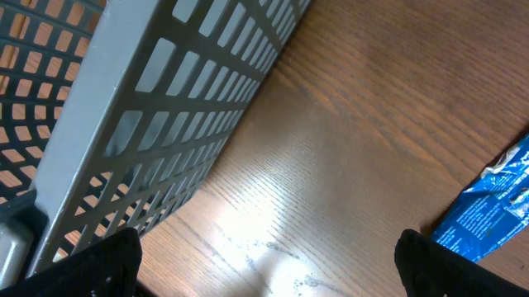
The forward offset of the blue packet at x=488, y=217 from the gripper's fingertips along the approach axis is 14 centimeters.
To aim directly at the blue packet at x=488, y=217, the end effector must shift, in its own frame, down.
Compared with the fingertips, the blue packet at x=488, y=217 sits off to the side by 23 centimeters right.
